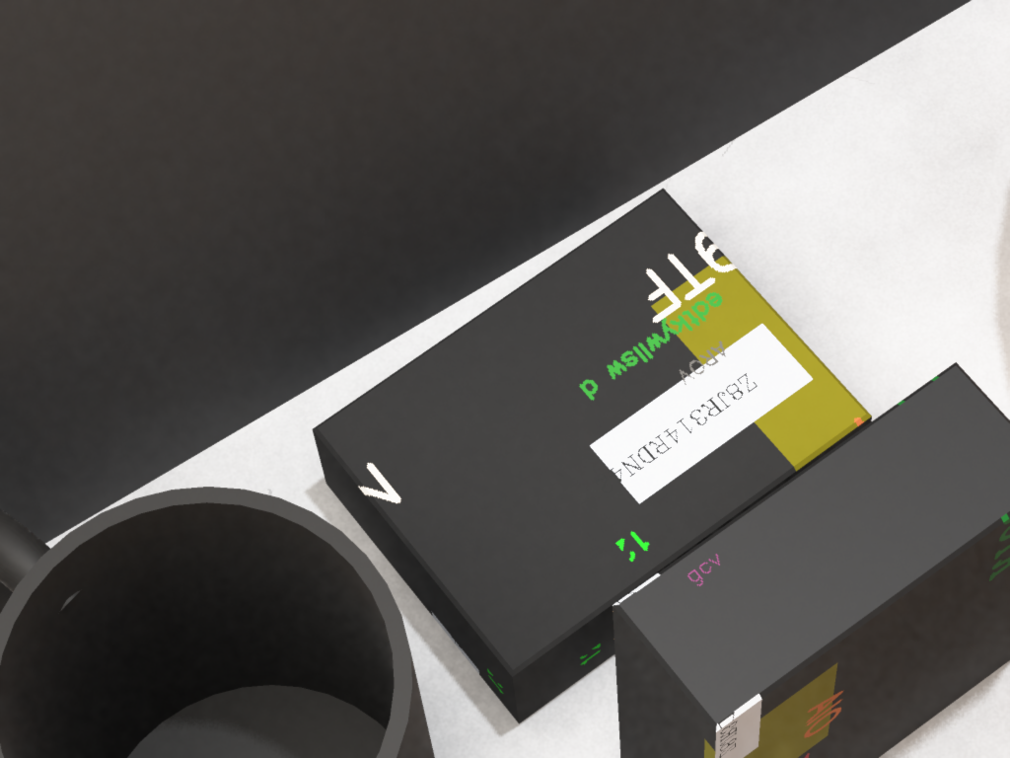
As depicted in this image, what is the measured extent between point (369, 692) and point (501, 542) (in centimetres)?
3.8

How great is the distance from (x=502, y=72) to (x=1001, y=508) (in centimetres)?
12.9

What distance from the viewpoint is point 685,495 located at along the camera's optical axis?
55.9 cm

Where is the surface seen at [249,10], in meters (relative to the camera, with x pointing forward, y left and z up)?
(0.484, 0.043, 0.061)

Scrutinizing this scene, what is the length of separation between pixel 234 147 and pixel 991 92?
19.1 cm

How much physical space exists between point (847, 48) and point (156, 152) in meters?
0.182

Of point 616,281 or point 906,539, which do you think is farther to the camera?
point 616,281

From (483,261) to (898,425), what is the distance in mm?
131

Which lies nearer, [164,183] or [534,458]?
[164,183]

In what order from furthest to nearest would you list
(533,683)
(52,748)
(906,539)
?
(533,683)
(52,748)
(906,539)

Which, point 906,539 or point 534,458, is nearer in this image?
point 906,539

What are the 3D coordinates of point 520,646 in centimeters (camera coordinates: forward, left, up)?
(54.7, -0.3, -5.0)

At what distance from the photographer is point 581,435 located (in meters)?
0.565

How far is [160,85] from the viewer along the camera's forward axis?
487 millimetres

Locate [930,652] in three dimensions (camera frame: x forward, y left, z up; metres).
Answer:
(0.525, -0.077, -0.049)

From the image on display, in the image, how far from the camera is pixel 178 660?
1.804ft

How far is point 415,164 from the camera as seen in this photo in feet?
1.824

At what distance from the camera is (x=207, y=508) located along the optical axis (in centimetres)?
49.5

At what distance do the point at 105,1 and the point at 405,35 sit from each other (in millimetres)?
74

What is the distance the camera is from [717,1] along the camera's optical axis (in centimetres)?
57.3

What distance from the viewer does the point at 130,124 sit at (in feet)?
1.611

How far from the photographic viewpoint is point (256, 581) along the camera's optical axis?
52.3cm

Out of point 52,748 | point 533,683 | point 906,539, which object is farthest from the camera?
point 533,683
